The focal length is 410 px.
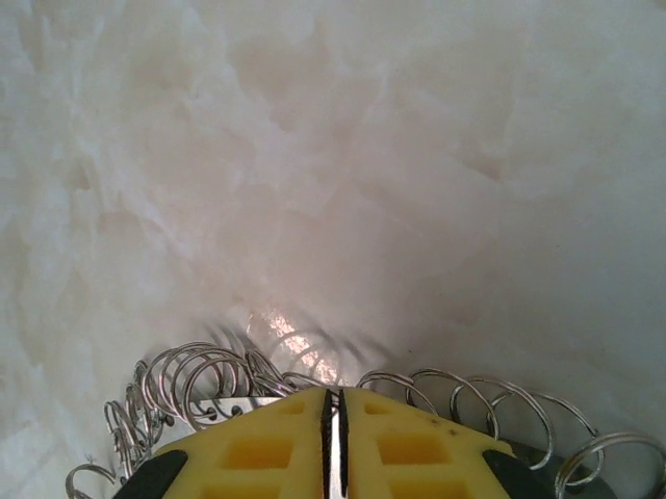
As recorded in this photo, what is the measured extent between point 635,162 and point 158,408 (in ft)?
0.478

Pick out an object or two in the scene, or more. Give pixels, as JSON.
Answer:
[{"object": "keyring", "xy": [208, 379]}]

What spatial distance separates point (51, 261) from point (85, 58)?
0.081 meters

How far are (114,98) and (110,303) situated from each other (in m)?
0.075

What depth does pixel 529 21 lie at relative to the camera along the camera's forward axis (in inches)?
3.49

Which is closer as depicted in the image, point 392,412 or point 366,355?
point 392,412

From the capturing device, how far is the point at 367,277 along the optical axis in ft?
0.351

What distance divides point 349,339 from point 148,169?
90 mm

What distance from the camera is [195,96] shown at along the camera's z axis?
0.130 m

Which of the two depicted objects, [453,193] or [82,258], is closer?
[453,193]

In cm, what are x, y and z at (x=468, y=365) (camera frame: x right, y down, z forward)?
(3.2, 2.7, 9.7)

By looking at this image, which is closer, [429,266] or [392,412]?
[392,412]

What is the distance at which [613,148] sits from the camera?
0.272ft

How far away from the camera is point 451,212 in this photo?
0.319 feet

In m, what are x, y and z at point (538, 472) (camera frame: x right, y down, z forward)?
(0.045, 0.048, 0.090)

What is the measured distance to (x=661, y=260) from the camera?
0.080m

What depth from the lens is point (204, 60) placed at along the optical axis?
12.8cm

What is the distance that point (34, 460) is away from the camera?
0.578ft
